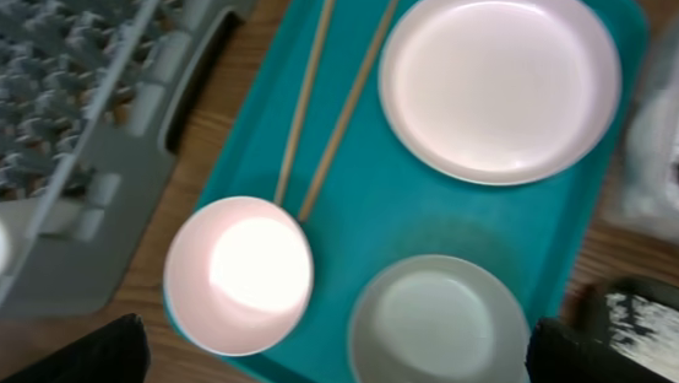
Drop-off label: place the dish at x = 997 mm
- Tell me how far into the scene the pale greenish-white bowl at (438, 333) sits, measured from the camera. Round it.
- around 12 inches
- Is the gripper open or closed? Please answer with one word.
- Open
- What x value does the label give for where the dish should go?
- The label gives an x value of 997 mm.
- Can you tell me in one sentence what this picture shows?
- A robot gripper's view looks down on a teal tray holding pale round dishes and a pair of thin wooden sticks, with a grey rack beside it.
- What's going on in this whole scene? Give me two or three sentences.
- A teal tray sits on a brown wooden surface, with a white plate, two pale bowls and two thin wooden sticks on it. A grey rack with rows of prongs stands at the upper left, and some blurry items lie along the right side. Two dark gripper fingers reach in from the bottom corners.
